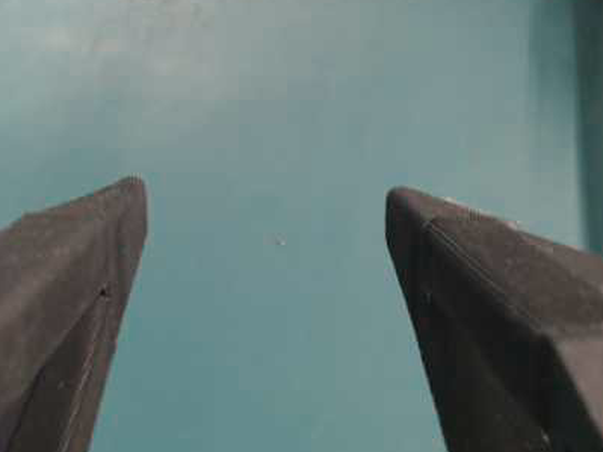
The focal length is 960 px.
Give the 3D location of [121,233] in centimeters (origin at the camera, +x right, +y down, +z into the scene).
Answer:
(-2.8, 0.1, 14.7)

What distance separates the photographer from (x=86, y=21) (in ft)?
1.081

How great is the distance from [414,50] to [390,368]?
0.116 meters

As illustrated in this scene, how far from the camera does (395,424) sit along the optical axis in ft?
0.927

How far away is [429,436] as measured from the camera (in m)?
0.282

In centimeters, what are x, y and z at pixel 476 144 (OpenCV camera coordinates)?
(5.9, -2.7, 32.5)

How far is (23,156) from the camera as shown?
1.002 feet

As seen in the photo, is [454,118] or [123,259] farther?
[454,118]

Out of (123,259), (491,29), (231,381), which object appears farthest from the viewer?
(491,29)

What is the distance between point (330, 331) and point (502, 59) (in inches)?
4.73

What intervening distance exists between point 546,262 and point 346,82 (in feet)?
0.713

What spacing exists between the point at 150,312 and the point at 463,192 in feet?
0.356

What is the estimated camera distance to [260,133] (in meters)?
0.318

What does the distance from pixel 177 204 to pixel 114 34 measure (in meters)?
0.070

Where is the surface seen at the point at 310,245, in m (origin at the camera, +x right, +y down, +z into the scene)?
(0.003, 0.006, 0.303)

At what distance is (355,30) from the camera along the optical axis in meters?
0.340

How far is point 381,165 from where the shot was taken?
31.8 cm

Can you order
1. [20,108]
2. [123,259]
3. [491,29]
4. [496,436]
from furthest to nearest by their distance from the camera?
[491,29], [20,108], [123,259], [496,436]

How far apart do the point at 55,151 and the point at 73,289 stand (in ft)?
0.644

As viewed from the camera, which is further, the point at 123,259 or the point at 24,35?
the point at 24,35

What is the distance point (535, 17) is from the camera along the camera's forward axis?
0.350 metres

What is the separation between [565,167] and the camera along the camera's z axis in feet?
1.066

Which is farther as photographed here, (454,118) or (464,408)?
(454,118)
